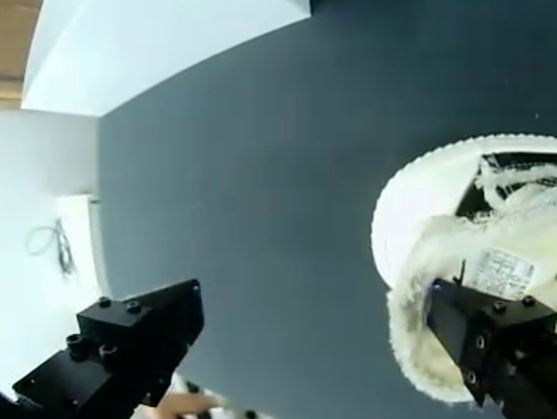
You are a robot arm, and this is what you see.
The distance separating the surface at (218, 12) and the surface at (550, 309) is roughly 24.9 cm.
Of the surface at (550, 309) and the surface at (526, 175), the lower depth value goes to the surface at (550, 309).
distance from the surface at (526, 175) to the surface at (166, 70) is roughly 32.1 cm
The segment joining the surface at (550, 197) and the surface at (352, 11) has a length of 18.2 cm.
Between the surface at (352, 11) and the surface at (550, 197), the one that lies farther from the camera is the surface at (352, 11).
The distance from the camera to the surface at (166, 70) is 29.2 cm.
